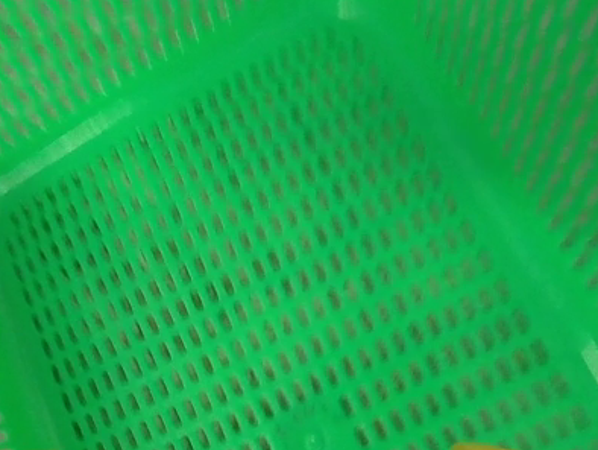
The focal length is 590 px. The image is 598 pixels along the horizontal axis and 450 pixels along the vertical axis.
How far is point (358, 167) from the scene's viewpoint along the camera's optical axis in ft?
0.74

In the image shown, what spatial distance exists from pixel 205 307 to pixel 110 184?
0.217ft

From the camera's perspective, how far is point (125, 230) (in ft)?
0.77

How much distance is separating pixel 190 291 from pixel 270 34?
4.16 inches

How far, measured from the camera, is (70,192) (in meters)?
0.24

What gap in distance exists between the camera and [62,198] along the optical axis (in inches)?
9.53

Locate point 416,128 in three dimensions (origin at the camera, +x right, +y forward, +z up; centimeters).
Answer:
(4.3, 22.6, 3.6)

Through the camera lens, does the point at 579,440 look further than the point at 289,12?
No

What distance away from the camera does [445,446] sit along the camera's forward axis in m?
0.20

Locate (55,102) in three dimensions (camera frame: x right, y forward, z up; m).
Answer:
(-0.098, 0.232, 0.049)

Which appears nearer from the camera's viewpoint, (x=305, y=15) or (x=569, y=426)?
(x=569, y=426)

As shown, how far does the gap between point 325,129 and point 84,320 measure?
4.78 inches

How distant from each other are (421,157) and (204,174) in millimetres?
83

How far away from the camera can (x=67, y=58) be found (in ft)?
0.72

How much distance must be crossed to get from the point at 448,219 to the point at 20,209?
17.5 cm

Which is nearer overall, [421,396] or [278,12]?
[421,396]

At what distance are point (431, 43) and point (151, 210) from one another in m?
0.12

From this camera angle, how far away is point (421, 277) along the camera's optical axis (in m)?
0.21

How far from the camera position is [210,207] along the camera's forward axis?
231 mm

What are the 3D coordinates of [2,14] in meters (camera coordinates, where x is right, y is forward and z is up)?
(-0.100, 0.194, 0.071)

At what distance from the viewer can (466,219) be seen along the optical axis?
0.710 ft
